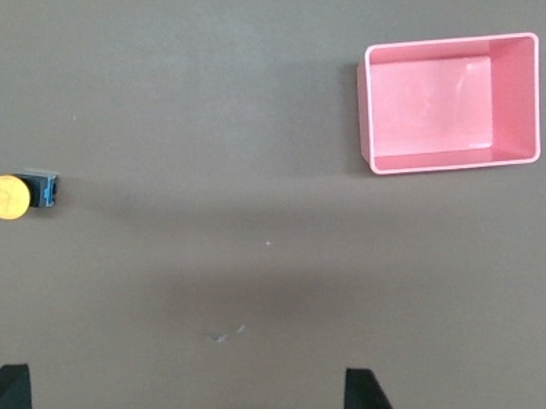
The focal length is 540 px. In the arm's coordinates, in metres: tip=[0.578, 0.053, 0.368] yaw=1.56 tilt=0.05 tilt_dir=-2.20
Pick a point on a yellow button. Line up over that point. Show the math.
Yellow button: at (15, 196)
Where the gripper would land: (228, 215)
Offset right in the picture ≈ -0.182 m
Offset up in the picture ≈ 0.029 m
Picture right, in the arm's axes = (cos(yaw), sin(yaw)) = (cos(1.56), sin(1.56)) = (0.011, 1.000)
Picture up, in the arm's axes = (-sin(yaw), cos(yaw)) = (-1.000, 0.011)
Move = offset right · picture right + offset up · picture up = -0.182 · (0.011, 1.000) + 0.029 · (-1.000, 0.011) = (-0.031, -0.182) m
Target = tip + move = (0.578, 0.053) + (-0.031, -0.182) = (0.547, -0.129) m
Length of the move = √((-0.031)² + (-0.182)²) = 0.185 m
Lined up before the move (within 0.02 m)? 0.185 ≥ 0.02, so no
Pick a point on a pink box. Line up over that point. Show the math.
Pink box: at (452, 160)
Where the gripper would land: (228, 215)
Offset right in the picture ≈ 0.207 m
Offset up in the picture ≈ 0.053 m
Picture right, in the arm's axes = (cos(yaw), sin(yaw)) = (cos(1.56), sin(1.56)) = (0.011, 1.000)
Picture up, in the arm's axes = (-sin(yaw), cos(yaw)) = (-1.000, 0.011)
Move = offset right · picture right + offset up · picture up = 0.207 · (0.011, 1.000) + 0.053 · (-1.000, 0.011) = (-0.051, 0.208) m
Target = tip + move = (0.578, 0.053) + (-0.051, 0.208) = (0.527, 0.261) m
Length of the move = √((-0.051)² + 0.208²) = 0.214 m
Lined up before the move (within 0.02 m)? 0.214 ≥ 0.02, so no
